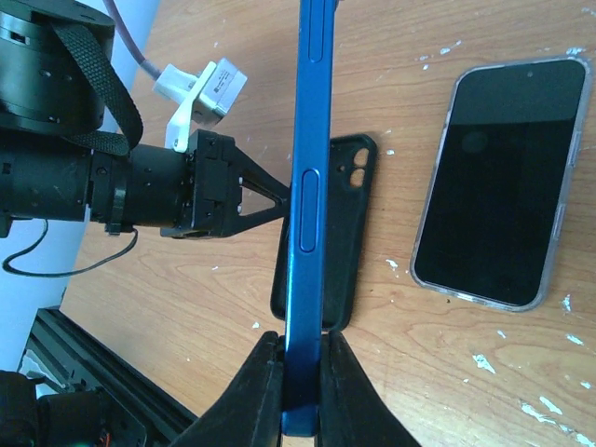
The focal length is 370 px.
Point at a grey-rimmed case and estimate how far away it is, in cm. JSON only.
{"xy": [574, 148], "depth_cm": 19.5}
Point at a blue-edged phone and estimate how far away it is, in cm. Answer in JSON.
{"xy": [309, 209], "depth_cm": 7.4}
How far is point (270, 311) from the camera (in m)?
0.31
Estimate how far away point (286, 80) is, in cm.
37.4
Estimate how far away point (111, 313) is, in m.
0.47
